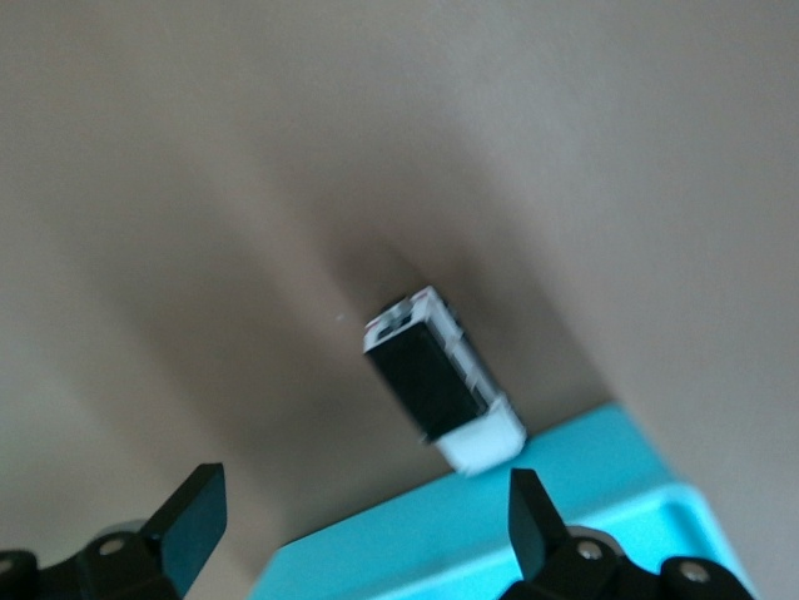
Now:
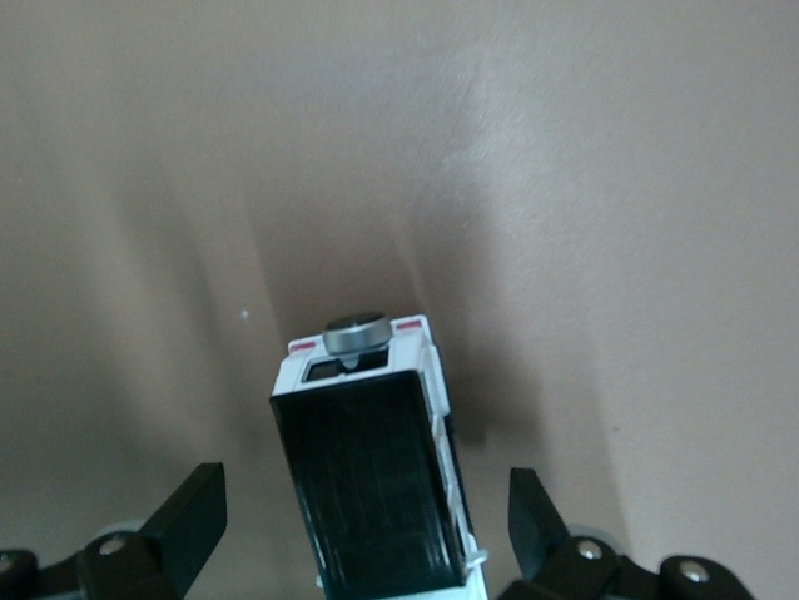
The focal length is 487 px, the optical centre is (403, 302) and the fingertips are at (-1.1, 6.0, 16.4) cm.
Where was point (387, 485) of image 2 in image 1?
[430, 379]
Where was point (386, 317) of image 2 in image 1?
[408, 295]
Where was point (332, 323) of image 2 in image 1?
[383, 308]
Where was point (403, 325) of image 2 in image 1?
[418, 296]
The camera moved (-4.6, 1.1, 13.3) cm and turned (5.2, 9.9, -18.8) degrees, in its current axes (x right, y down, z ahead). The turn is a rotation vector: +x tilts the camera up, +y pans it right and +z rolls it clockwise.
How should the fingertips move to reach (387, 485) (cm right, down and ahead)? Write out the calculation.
Same point in image 1: (430, 379)
Lens distortion: small
Without the rotation = (430, 379) rotated by (-5.2, -9.9, 18.8) degrees = (312, 416)
Parallax in x = 312 - 387 = -75 px
Pixels from centre = 312 - 403 = -91 px
Depth = (focal length × move right - pixels from centre × move ahead) / parallax = (487 × (-4.6) - (-91) × 13.3) / (-75) = (-2240.2 - (-1210.3)) / (-75) = -1029.9 / (-75) = 13.7 cm
Right of the camera = (x - centre x) × depth / focal length = (387 - 403) × 13.7 / 487 = -0.5 cm
Down from the camera = (y - centre y) × depth / focal length = (485 - 302) × 13.7 / 487 = 5.1 cm
From the fingertips = (right, down, depth) - fingertips = (-0.5, 5.1, 13.7) - (-1.1, 6.0, 16.4) = (0.6, -0.9, -2.7) cm
Between the fingers? maybe
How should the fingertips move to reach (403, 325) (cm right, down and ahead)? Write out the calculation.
Same point in image 1: (418, 296)
Lens distortion: small
Without the rotation = (418, 296) rotated by (-5.2, -9.9, 18.8) degrees = (329, 331)
Parallax in x = 329 - 403 = -74 px
Pixels from centre = 329 - 403 = -74 px
Depth = (focal length × move right - pixels from centre × move ahead) / parallax = (487 × (-4.6) - (-74) × 13.3) / (-74) = (-2240.2 - (-984.2)) / (-74) = -1256 / (-74) = 17.0 cm
Right of the camera = (x - centre x) × depth / focal length = (403 - 403) × 17.0 / 487 = 0.0 cm
Down from the camera = (y - centre y) × depth / focal length = (325 - 302) × 17.0 / 487 = 0.8 cm
From the fingertips = (right, down, depth) - fingertips = (0.0, 0.8, 17.0) - (-1.1, 6.0, 16.4) = (1.1, -5.2, 0.6) cm
Between the fingers? no
